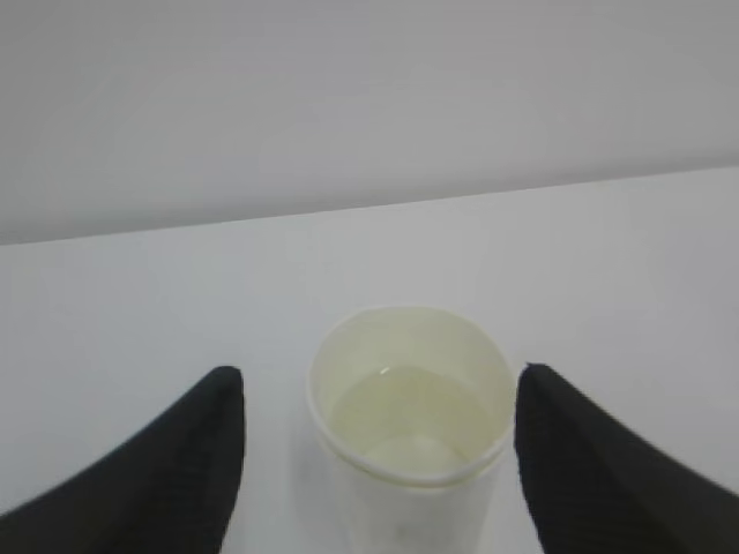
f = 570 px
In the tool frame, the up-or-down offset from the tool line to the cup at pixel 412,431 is 7.5cm down.
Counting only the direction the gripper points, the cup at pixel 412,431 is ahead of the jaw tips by 8.9cm.
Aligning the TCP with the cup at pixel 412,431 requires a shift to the right.
